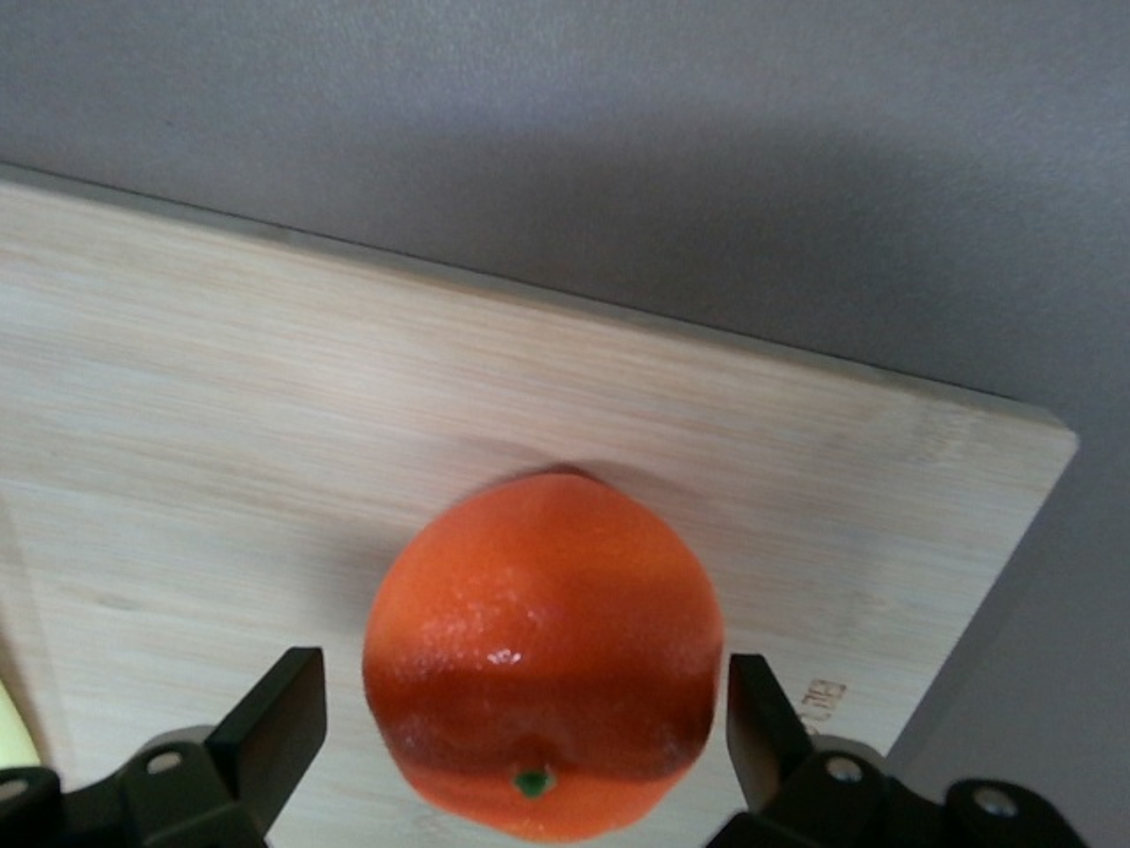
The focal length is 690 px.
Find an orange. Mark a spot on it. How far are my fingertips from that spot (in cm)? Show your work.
Where the fingertips would meet: at (527, 690), depth ≈ 16.4 cm
Orange: at (544, 656), depth ≈ 12.1 cm
Ahead = object depth - fingertip depth = 12.1 - 16.4 = -4.3 cm
Right of the fingertips ≈ 0.6 cm
Down from the fingertips ≈ -2.2 cm
Total distance = sqrt(ahead^2 + right^2 + down^2) = sqrt((-4.3)^2 + 0.6^2 + (-2.2)^2) = 4.9 cm
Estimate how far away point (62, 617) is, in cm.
18.9
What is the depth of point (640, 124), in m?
0.14
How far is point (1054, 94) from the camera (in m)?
0.14
